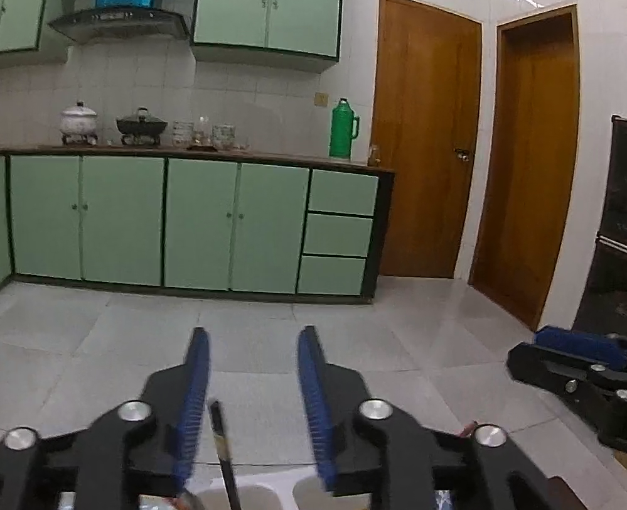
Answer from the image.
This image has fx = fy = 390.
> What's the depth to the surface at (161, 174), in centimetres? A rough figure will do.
178
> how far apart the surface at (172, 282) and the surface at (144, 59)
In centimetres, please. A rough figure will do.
143
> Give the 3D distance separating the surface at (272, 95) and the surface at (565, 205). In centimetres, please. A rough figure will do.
197
